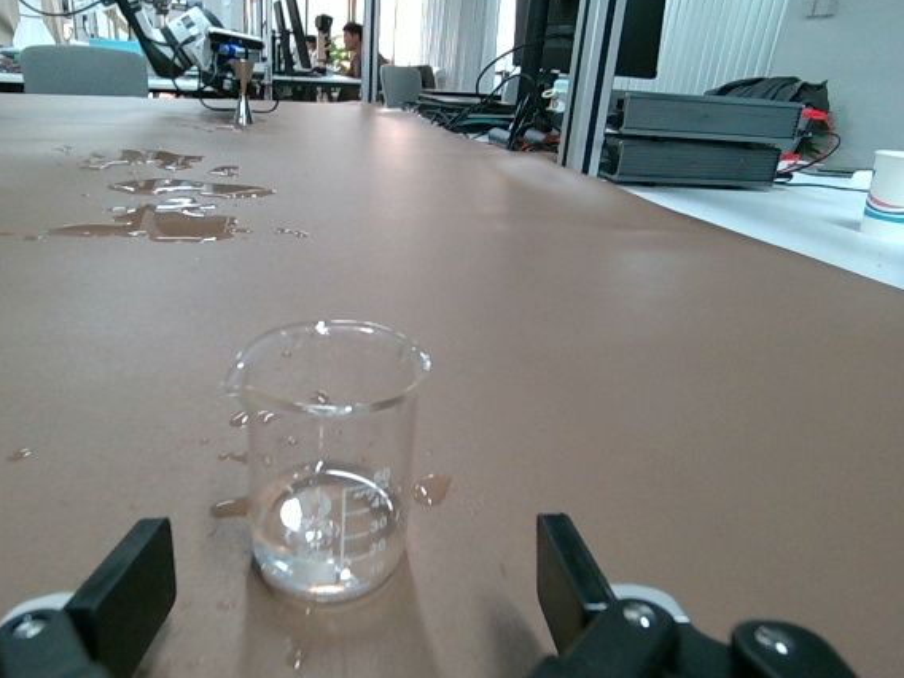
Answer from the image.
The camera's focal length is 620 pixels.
How far does the hand need to go straight ahead to be even with the cup @ (325, 390)? Answer in m. Number only.
Answer:
0.050
The cup @ (325, 390), left or right of the fingertips, and how much? Answer in m.
Answer:
left 0.013
how far sideways is the pouring lip @ (255, 398) from the tool tip
Answer in m.
Answer:
left 0.030
How far in front of the end effector tip, along its axis, is the pouring lip @ (255, 398)? Answer in m. Number only.
Answer:
0.019
